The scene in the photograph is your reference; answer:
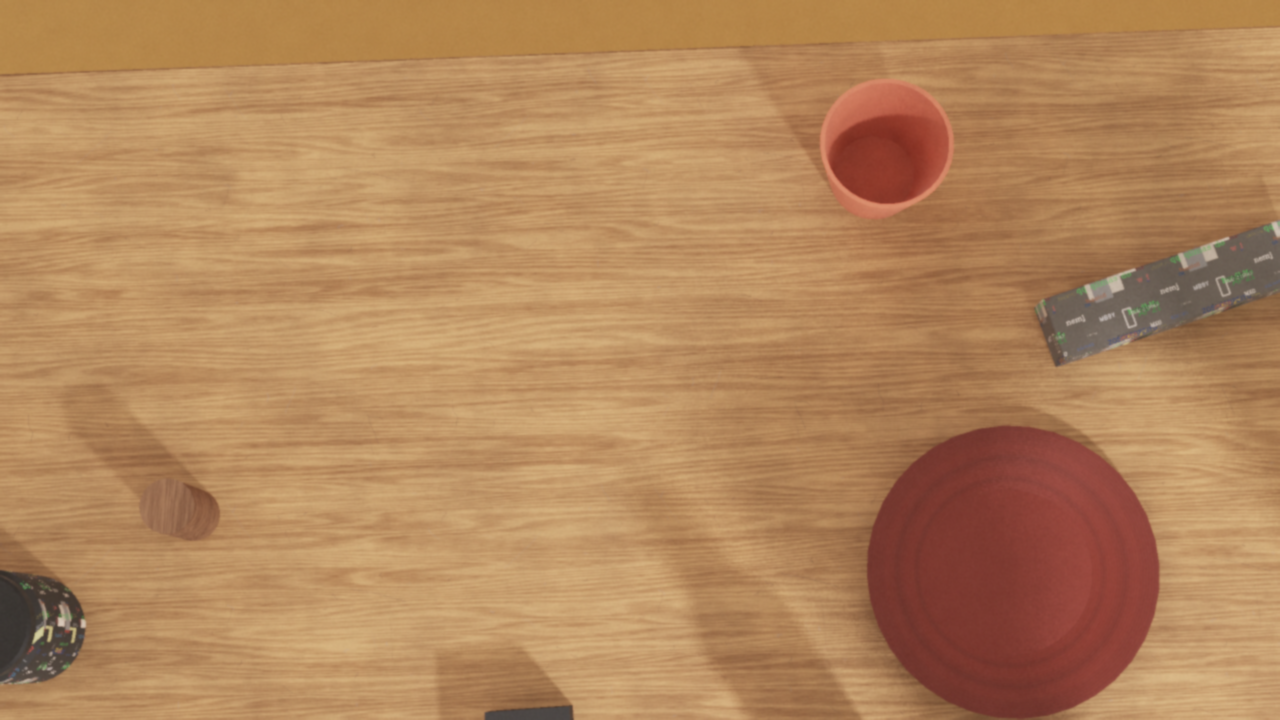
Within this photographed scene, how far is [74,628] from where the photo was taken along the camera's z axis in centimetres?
144.6

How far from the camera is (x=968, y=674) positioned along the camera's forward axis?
4.770 feet

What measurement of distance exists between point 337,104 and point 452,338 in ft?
0.626

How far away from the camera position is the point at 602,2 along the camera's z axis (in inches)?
89.52

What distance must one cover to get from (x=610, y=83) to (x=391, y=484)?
0.327m

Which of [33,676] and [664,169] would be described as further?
[664,169]

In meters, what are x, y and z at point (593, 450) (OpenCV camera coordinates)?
(-0.033, 0.064, 1.492)

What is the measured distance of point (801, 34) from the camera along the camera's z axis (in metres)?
2.266

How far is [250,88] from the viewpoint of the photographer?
1.533 metres

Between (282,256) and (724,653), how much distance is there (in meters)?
0.421

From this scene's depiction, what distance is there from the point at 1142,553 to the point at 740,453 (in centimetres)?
28.5

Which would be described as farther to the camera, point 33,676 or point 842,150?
point 842,150

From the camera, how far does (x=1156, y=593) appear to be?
1.452 metres

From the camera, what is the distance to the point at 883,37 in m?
2.264

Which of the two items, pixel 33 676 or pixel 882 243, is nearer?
pixel 33 676

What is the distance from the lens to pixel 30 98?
1.534 meters

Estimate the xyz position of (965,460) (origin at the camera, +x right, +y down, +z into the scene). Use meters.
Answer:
(0.226, 0.070, 1.473)
